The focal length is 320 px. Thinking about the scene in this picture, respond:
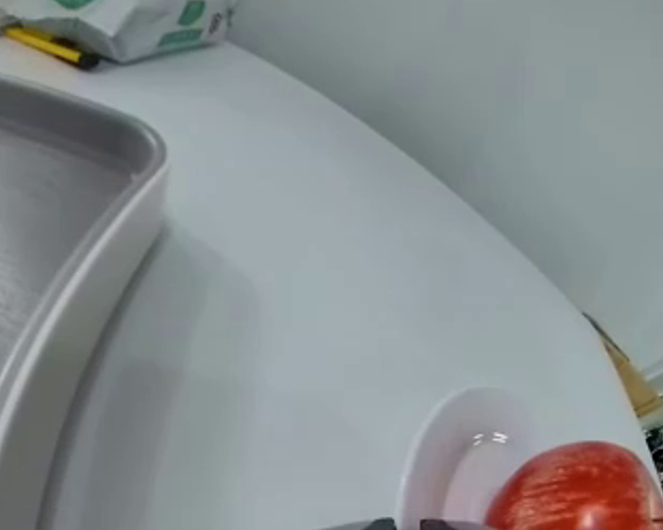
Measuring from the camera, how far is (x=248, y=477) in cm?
8.5

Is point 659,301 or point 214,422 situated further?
point 659,301

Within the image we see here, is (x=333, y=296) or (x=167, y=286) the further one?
(x=333, y=296)

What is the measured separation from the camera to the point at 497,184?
0.560m

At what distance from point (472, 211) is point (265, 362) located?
42.5cm

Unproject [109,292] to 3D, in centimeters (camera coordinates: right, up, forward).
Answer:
(-6.7, -0.5, 9.2)

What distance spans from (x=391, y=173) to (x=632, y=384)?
5.183 ft

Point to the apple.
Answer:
(583, 505)

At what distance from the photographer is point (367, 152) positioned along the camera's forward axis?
0.351 meters

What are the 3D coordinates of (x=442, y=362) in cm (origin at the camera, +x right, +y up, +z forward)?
(6.5, -5.6, 17.6)

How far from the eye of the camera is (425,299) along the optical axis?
0.213m

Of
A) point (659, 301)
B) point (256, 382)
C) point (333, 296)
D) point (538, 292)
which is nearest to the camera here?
point (256, 382)

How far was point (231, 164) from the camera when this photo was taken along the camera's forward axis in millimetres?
198

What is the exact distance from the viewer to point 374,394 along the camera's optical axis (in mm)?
133

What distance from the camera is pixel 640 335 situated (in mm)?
856

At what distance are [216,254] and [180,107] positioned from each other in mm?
134

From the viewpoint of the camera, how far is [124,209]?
3.54 inches

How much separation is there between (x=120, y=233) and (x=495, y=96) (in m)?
0.558
